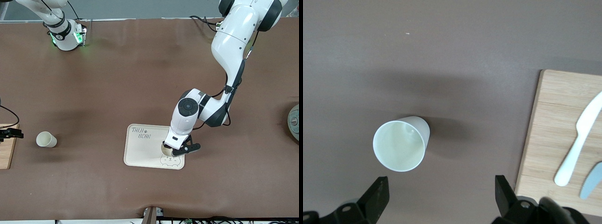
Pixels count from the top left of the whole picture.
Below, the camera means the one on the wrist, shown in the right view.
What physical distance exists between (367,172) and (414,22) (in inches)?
11.56

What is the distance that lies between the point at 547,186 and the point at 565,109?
139 mm

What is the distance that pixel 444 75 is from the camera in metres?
0.309

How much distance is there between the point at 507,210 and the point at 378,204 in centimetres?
8.9

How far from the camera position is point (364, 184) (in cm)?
35.9

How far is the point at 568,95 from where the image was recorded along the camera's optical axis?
284mm

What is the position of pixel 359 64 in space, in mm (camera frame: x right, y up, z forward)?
(-167, 85, 318)

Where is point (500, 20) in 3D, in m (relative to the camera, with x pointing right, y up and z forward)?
(0.075, 0.147, 0.286)

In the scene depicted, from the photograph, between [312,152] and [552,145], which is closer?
[552,145]

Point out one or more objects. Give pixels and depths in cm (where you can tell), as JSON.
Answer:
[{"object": "cup", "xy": [402, 143]}, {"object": "white plastic knife", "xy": [578, 145], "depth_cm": 29.3}]

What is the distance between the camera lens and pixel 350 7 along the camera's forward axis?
0.301 metres

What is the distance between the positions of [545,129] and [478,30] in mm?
195

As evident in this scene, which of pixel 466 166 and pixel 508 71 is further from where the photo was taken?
pixel 466 166

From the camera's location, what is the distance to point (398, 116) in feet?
1.080

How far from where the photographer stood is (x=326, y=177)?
0.364 meters

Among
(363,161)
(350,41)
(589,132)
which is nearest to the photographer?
(589,132)

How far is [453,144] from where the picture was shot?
1.083ft

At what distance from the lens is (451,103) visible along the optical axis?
31.6 cm
